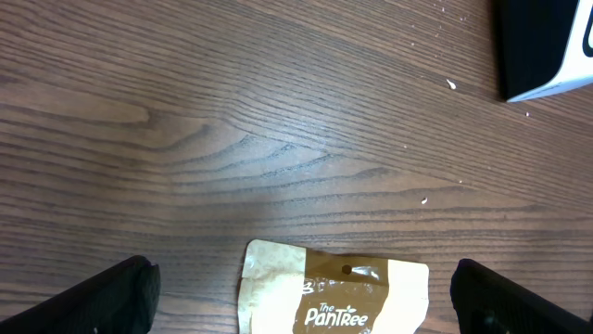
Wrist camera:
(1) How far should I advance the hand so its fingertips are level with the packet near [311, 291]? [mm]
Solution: 85
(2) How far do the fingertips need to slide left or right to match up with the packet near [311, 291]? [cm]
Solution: right 1.0
